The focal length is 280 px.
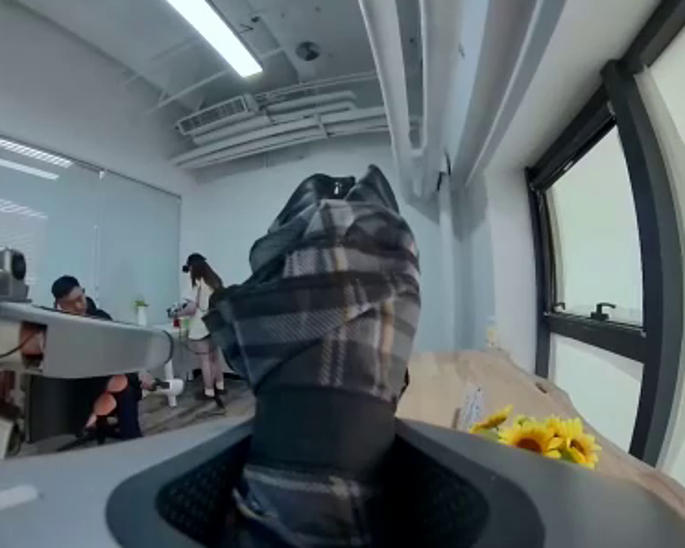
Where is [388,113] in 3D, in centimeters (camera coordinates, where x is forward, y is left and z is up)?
(132.1, -24.5, 82.8)

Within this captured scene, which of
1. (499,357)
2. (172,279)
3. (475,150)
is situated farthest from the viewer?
(172,279)

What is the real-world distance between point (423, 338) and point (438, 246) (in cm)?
88.9

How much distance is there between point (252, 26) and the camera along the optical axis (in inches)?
67.05

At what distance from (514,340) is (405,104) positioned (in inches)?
53.86

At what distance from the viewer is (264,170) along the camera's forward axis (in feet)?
10.192

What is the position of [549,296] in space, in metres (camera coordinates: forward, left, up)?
(1.308, -1.106, -0.113)

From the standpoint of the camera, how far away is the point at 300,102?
8.027ft

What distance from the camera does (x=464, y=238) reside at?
2.208 metres

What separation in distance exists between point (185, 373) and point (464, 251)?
11.019 ft

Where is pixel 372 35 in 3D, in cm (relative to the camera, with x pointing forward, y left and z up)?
(82.4, -11.7, 85.5)

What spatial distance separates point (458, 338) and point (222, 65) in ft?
10.804

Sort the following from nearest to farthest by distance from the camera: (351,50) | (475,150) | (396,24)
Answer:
1. (396,24)
2. (475,150)
3. (351,50)

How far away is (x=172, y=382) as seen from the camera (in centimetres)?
153.9

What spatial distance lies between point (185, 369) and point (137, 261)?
4.752 ft

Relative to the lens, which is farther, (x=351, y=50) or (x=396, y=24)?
(x=351, y=50)

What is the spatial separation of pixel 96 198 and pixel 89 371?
3096 mm

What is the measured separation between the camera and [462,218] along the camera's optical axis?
2218mm

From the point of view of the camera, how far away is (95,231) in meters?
2.081

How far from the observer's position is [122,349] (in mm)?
123

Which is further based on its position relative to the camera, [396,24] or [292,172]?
[292,172]

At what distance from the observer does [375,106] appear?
244.8 cm

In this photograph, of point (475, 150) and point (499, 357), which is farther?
point (475, 150)
